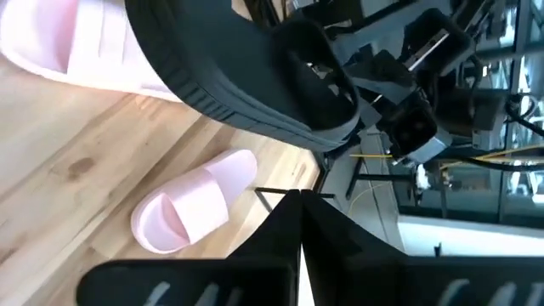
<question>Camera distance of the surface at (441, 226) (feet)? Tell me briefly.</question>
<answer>17.3 ft from the camera.</answer>
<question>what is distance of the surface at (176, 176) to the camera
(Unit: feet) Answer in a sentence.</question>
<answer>The surface at (176, 176) sits about 1.4 ft away.</answer>
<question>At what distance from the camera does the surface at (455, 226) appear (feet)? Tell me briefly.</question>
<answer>Roughly 17.0 ft from the viewpoint.</answer>
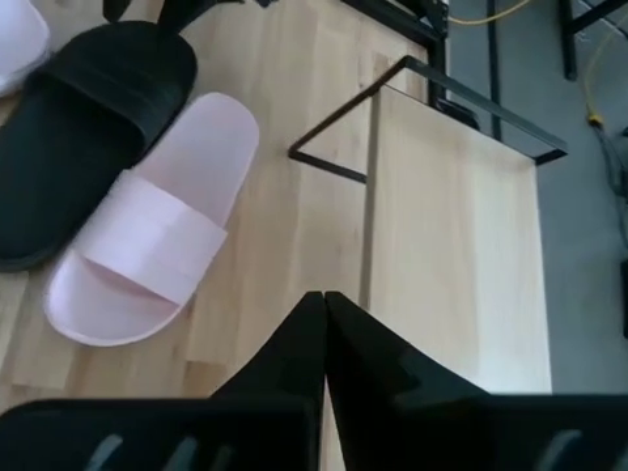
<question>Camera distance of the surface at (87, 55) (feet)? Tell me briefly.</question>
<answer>1.1 ft from the camera.</answer>
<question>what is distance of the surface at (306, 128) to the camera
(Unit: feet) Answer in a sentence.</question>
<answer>The surface at (306, 128) sits about 1.6 ft away.</answer>
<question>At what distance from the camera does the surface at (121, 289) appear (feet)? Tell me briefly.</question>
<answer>Roughly 1.1 ft from the viewpoint.</answer>
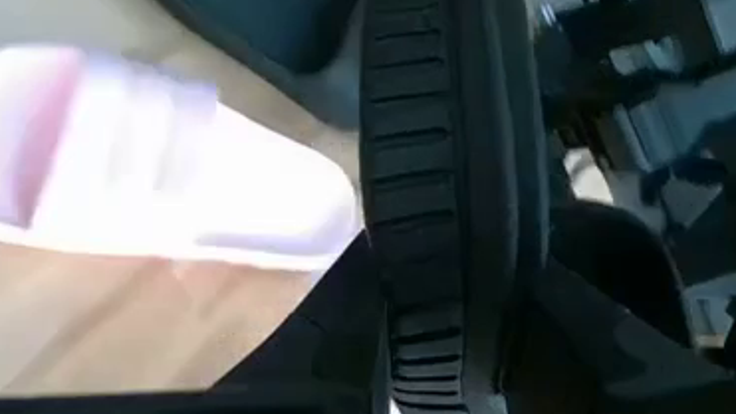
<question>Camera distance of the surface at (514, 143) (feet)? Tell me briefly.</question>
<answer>0.3 ft from the camera.</answer>
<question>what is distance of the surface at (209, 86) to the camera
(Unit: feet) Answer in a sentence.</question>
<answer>The surface at (209, 86) sits about 1.1 ft away.</answer>
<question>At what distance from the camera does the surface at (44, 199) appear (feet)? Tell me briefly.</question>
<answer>Roughly 1.0 ft from the viewpoint.</answer>
